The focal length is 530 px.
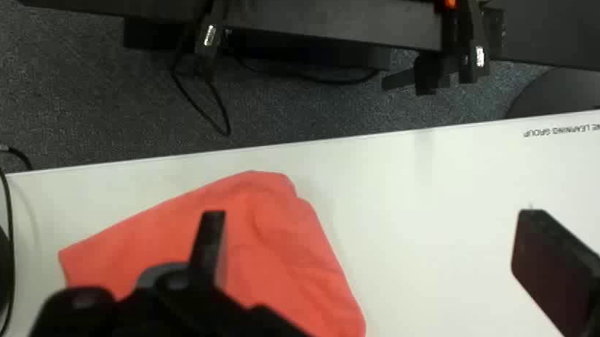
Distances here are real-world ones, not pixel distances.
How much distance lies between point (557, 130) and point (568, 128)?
0.012m

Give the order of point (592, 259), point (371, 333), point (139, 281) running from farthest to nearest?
point (371, 333) > point (139, 281) > point (592, 259)

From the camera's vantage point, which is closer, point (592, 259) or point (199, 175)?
point (592, 259)

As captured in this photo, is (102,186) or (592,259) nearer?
(592,259)

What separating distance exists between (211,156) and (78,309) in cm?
43.4

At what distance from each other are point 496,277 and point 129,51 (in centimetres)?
95.5

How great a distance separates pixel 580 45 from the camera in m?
0.537

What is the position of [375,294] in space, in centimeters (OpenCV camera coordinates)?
(7.8, 13.2, 56.8)

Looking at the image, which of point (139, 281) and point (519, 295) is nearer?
point (139, 281)

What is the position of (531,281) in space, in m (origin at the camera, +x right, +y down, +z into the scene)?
(0.064, 0.031, 0.154)

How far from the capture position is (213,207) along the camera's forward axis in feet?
1.718

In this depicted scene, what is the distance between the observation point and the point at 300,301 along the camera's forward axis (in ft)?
1.763

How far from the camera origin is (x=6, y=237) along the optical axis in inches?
19.73

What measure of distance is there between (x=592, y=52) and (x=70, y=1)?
496 mm

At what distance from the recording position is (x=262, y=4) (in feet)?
1.611

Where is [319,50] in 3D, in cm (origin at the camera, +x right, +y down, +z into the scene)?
(4.3, -26.9, 121.5)

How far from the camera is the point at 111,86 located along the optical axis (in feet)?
3.988

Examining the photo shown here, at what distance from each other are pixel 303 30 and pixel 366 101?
0.831 metres

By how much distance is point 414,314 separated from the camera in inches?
22.68

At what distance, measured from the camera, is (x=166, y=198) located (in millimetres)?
527

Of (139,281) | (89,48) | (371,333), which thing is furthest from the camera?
(89,48)

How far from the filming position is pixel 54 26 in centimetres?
118.5

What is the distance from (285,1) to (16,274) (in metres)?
0.371
